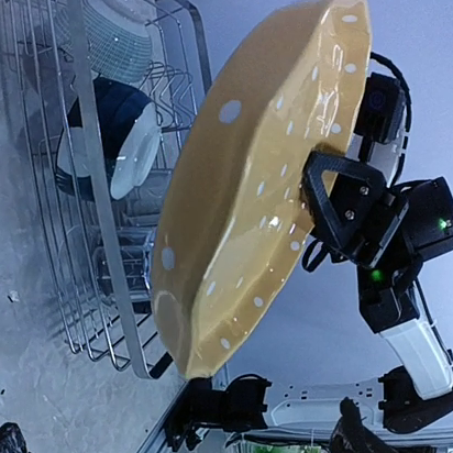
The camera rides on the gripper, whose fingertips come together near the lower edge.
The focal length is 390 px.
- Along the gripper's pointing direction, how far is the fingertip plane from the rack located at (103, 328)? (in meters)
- 0.276 m
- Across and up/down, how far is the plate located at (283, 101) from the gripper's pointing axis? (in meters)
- 0.028 m to the right / 0.081 m up
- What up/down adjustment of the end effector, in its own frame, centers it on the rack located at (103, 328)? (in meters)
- 0.172 m down
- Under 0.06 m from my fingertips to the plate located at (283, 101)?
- No
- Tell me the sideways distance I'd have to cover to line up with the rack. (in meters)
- 0.076 m to the left
